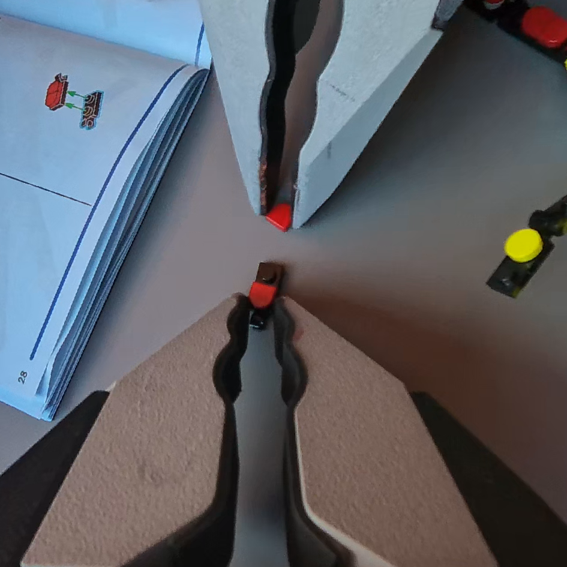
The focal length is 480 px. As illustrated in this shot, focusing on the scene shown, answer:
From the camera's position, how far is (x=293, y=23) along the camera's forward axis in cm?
14.4

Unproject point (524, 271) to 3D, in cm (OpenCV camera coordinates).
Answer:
(6.1, -0.1, 12.7)

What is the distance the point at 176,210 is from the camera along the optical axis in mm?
171

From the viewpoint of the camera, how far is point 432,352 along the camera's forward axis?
0.481 ft

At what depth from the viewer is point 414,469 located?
0.076 metres

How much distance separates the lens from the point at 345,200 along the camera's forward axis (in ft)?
0.545

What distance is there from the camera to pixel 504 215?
0.159 m

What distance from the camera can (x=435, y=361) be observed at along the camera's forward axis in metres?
0.146

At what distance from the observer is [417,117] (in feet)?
0.568

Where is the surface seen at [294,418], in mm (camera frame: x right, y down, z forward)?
(2, 26, 88)

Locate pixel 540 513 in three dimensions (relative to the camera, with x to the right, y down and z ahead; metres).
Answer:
(0.038, 0.035, 0.069)

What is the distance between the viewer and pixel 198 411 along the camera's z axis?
87mm
